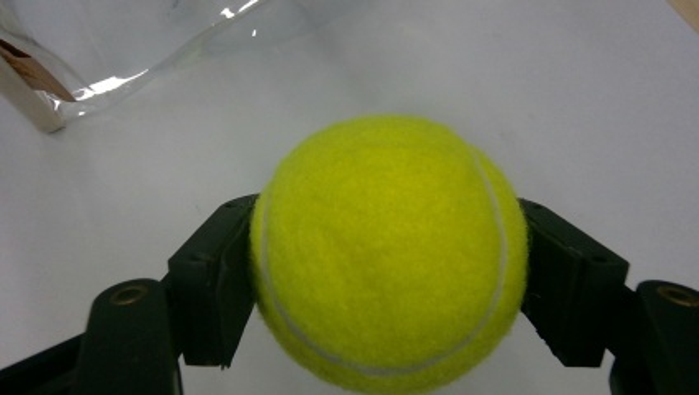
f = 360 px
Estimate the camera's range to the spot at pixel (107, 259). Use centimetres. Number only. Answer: 16.4
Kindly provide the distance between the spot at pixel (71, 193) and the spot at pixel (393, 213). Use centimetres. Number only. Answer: 17.6
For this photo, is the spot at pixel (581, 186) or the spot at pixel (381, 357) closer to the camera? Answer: spot at pixel (381, 357)
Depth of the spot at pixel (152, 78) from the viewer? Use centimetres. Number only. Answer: 19.0
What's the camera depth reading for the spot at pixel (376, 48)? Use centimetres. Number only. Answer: 20.1
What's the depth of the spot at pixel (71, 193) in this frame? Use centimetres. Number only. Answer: 17.2
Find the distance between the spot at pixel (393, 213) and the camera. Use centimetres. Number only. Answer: 6.9
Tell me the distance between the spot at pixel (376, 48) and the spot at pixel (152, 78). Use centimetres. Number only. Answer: 12.3
